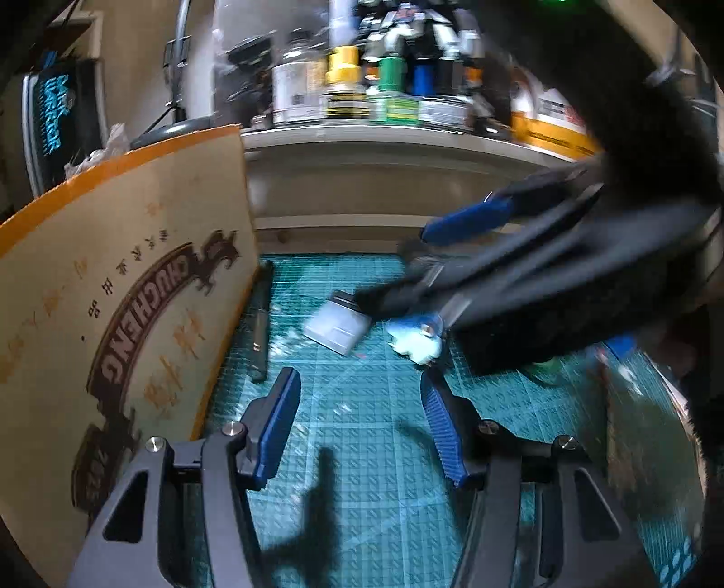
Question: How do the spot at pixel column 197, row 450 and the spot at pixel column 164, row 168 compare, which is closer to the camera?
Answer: spot at pixel column 197, row 450

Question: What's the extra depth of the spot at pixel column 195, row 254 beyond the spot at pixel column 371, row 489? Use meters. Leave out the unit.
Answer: 0.028

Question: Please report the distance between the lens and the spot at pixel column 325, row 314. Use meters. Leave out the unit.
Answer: 0.224

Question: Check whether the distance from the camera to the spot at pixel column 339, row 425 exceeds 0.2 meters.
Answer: No

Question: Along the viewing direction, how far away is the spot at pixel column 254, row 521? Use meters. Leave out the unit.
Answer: 0.101

